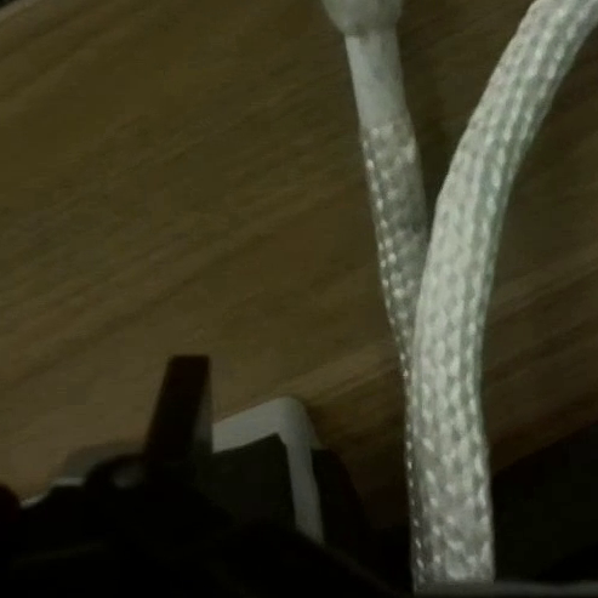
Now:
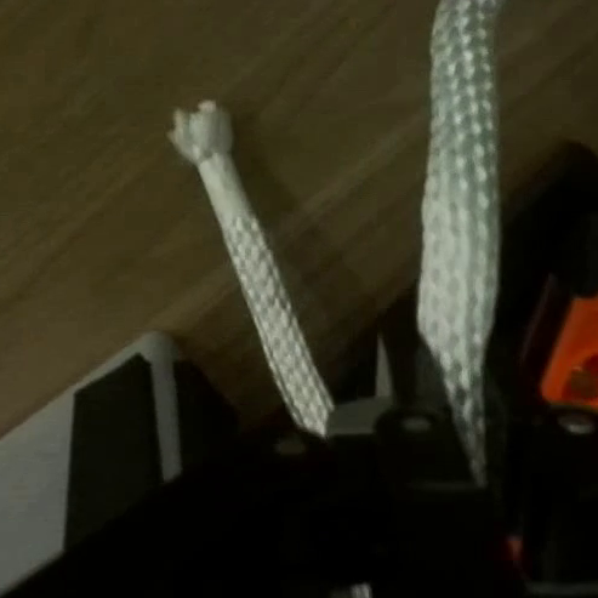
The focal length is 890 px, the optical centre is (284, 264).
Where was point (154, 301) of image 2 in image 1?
[296, 358]
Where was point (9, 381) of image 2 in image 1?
[95, 414]
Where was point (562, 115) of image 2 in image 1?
out of view
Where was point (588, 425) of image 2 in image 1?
on the gripper
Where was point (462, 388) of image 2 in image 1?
on the gripper
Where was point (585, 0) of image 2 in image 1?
out of view
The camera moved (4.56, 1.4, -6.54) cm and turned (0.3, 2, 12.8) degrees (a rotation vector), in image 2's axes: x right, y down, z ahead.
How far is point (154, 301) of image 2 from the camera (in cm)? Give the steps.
In image 1: (296, 358)
Lens distortion: small
Corrected for the turn = (296, 358) rotated by (-0.3, -2, -12.8) degrees = (286, 361)
Disparity in x = 286 - 154 = 132 px
Pixels from centre = 286 - 284 = 2 px
Depth = (focal length * move right - pixels from centre * move ahead) / disparity = (890 * 4.56 - 2 * (-6.54)) / 132 = (4058.4 - (-13.08)) / 132 = 4071.48 / 132 = 30.8 cm
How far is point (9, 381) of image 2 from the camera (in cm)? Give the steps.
In image 1: (95, 414)
Lens distortion: small
Corrected for the turn = (95, 414) rotated by (-0.3, -2, -12.8) degrees = (101, 462)
Disparity in x = 101 - 9 = 92 px
Pixels from centre = 101 - 284 = -183 px
Depth = (focal length * move right - pixels from centre * move ahead) / disparity = (890 * 4.56 - (-183) * (-6.54)) / 92 = (4058.4 - 1196.82) / 92 = 2861.58 / 92 = 31.1 cm
